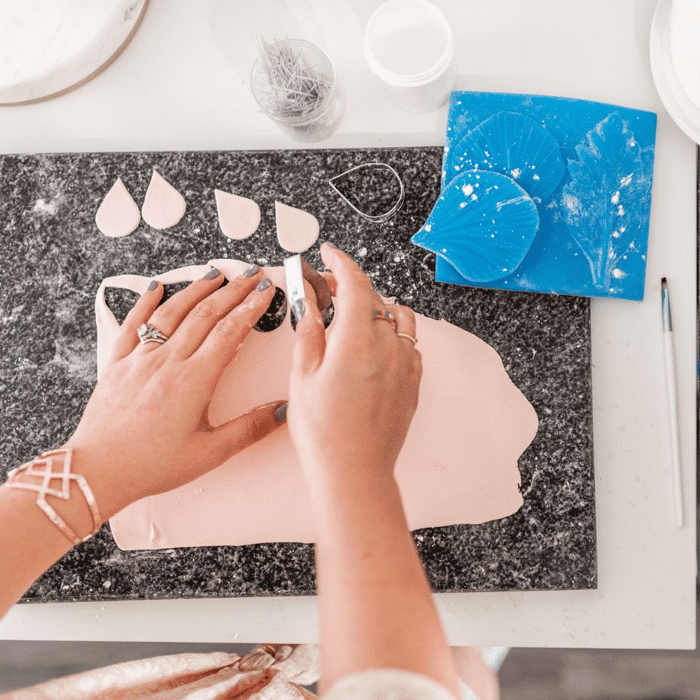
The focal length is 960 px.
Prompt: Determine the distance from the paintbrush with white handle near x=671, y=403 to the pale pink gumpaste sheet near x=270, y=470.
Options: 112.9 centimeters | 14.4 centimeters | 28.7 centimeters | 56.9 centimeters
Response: 28.7 centimeters

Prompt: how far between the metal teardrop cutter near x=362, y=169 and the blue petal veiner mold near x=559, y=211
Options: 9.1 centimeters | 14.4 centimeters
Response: 14.4 centimeters

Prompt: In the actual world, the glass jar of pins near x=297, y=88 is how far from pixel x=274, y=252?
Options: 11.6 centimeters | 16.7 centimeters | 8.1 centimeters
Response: 11.6 centimeters

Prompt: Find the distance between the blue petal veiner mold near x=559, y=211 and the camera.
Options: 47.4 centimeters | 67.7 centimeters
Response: 67.7 centimeters

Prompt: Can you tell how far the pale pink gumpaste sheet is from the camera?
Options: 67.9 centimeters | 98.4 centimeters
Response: 67.9 centimeters

